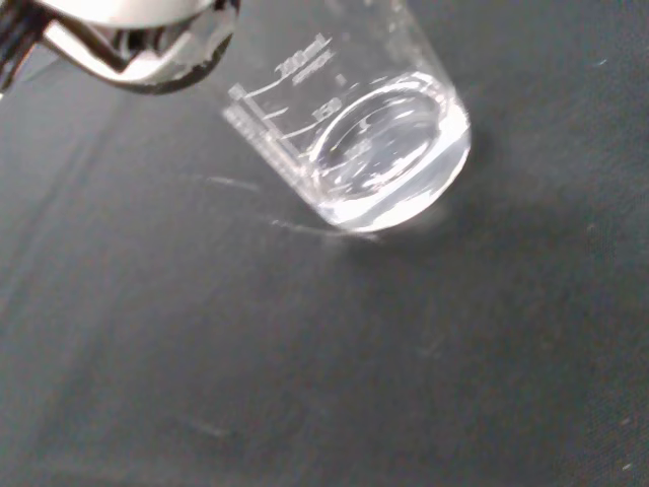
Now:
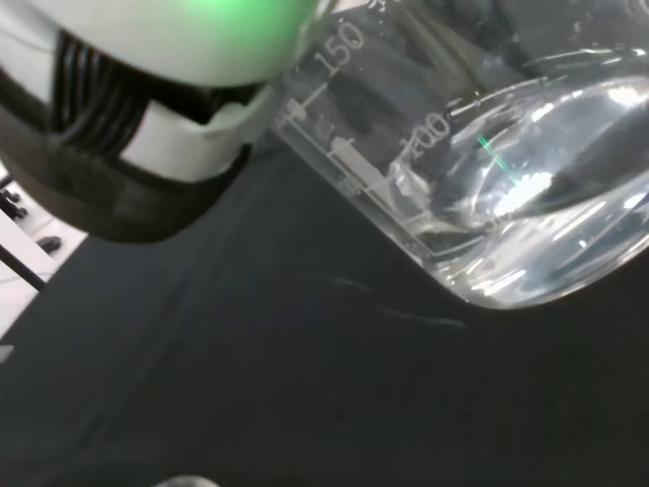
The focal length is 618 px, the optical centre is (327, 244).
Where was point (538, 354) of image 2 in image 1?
[472, 275]
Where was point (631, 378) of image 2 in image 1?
[623, 312]
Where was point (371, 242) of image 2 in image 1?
hidden
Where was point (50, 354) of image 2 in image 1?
out of view
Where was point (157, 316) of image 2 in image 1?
[11, 244]
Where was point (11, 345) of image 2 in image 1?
out of view
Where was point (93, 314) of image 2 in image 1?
out of view
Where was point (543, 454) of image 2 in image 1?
[472, 454]
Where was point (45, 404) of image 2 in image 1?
out of view
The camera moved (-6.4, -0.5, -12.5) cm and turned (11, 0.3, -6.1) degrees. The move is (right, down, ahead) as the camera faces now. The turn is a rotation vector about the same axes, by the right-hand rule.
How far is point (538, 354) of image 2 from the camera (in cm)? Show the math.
Match in image 1: (472, 275)
Lens distortion: small
Without the rotation = (472, 275) rotated by (-11, -0.3, 6.1) degrees = (462, 412)
Parallax in x = 462 - 538 = -76 px
Pixels from centre = 462 - 327 = 135 px
Depth = (focal length × move right - pixels from centre × move ahead) / parallax = (618 × (-6.4) - 135 × (-12.5)) / (-76) = (-3955.2 - (-1687.5)) / (-76) = -2267.7 / (-76) = 29.8 cm
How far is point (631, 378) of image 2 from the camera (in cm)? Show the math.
Match in image 1: (623, 312)
Lens distortion: small
Without the rotation = (623, 312) rotated by (-11, -0.3, 6.1) degrees = (617, 469)
Parallax in y = 469 - 378 = 91 px
Pixels from centre = 469 - 244 = 225 px
Depth = (focal length × move down - pixels from centre × move ahead) / parallax = (618 × (-0.5) - 225 × (-12.5)) / 91 = (-309 - (-2812.5)) / 91 = 2503.5 / 91 = 27.5 cm
